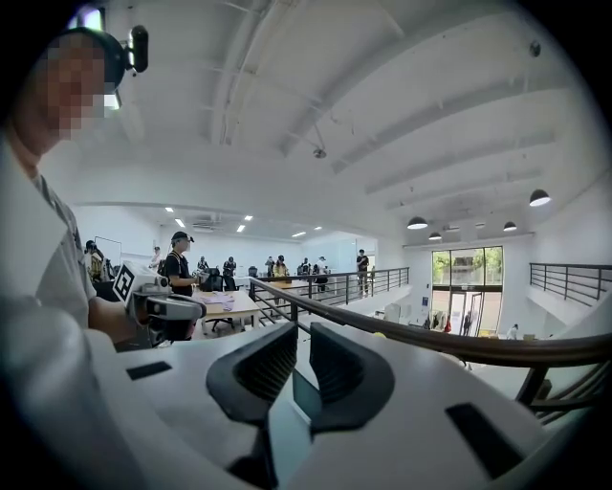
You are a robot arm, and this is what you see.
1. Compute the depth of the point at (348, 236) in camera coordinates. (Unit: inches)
230.5 inches
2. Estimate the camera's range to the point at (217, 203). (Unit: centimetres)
210.8 centimetres
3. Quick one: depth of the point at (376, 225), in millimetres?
4596 millimetres
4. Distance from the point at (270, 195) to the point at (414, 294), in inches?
308.0 inches
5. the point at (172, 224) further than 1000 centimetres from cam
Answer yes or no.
no
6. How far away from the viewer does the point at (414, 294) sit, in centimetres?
605.4 centimetres
